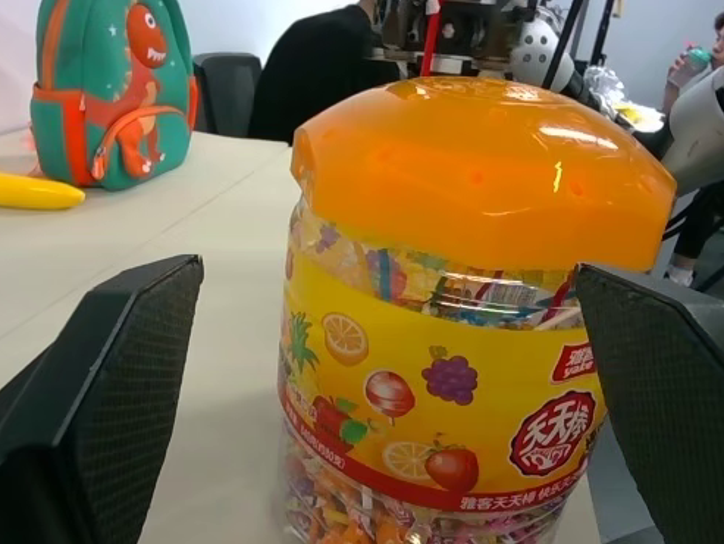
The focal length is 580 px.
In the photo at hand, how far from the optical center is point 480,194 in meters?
0.119

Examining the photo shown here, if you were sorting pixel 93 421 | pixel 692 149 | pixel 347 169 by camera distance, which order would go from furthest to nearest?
pixel 692 149 → pixel 347 169 → pixel 93 421

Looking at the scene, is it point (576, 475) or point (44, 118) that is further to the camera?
point (44, 118)

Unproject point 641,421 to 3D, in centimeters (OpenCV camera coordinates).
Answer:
(3.9, 2.1, 8.1)

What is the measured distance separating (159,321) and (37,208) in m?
0.477

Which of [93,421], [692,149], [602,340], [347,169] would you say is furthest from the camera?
[692,149]

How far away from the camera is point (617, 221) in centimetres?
12.6

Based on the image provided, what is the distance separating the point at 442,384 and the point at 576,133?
0.067m

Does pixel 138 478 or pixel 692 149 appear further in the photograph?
pixel 692 149

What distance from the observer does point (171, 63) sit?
58.1 centimetres

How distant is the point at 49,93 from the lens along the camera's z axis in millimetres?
477

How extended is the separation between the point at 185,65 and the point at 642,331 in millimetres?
626

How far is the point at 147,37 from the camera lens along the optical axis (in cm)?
53.4

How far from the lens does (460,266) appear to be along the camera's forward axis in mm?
124

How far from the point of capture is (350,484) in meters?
0.160

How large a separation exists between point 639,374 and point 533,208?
4.6cm

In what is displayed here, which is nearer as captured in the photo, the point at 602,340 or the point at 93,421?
the point at 93,421

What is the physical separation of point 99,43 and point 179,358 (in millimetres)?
480

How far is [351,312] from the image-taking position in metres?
0.140

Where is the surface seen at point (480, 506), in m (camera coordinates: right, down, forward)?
(0.030, 0.060, 0.151)

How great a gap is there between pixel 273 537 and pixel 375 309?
0.397 feet

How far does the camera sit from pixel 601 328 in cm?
9.6

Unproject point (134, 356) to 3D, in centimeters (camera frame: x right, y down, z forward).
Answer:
(-2.8, 1.0, 7.1)
